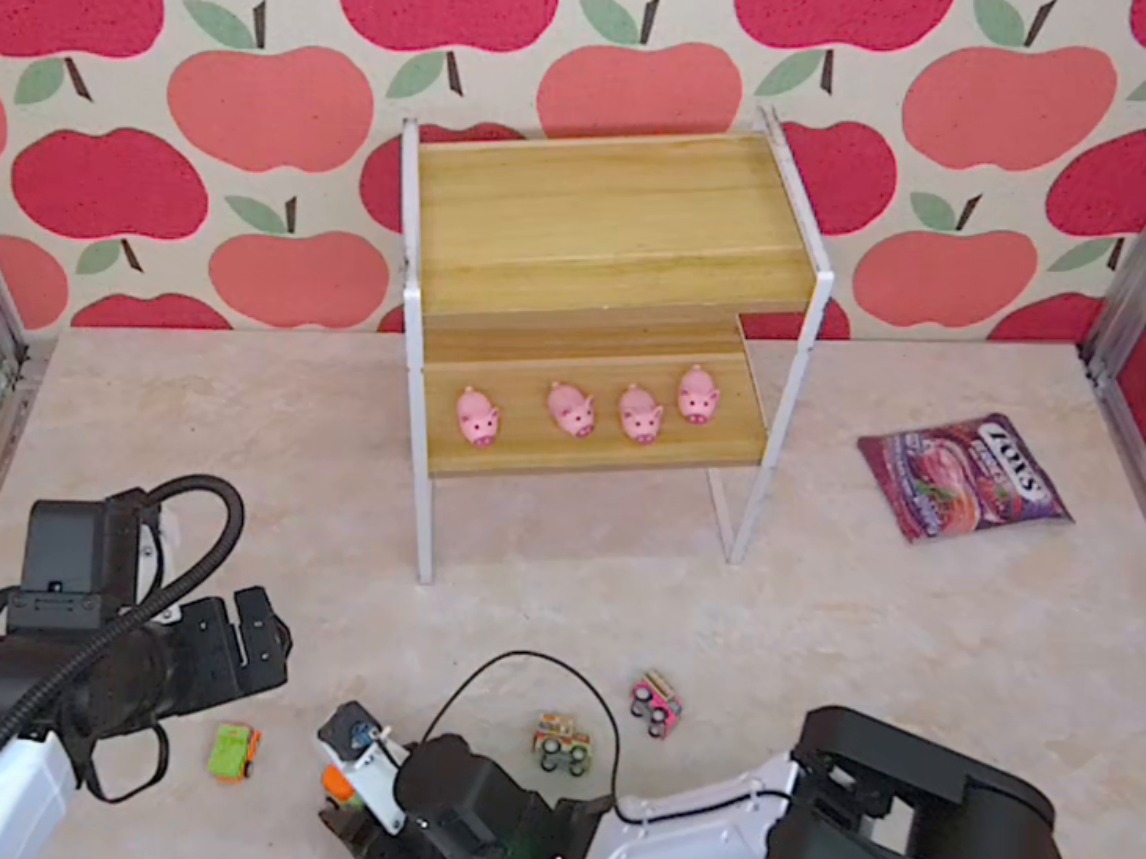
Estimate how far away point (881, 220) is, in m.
1.16
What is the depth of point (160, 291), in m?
1.22
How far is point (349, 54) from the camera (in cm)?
102.7
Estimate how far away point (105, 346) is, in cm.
124.9
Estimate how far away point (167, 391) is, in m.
1.20
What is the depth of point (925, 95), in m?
1.05
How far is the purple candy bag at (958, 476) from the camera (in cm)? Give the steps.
Real size: about 15.8 cm
Endpoints: (876, 487), (1041, 466)
Size in pixels = sqrt((1041 - 876)^2 + (487 - 466)^2) = 166 px
Focal length: about 1150 px
Depth = focal length * real size / size in pixels = 1150 * 15.8 / 166 = 109.5 cm
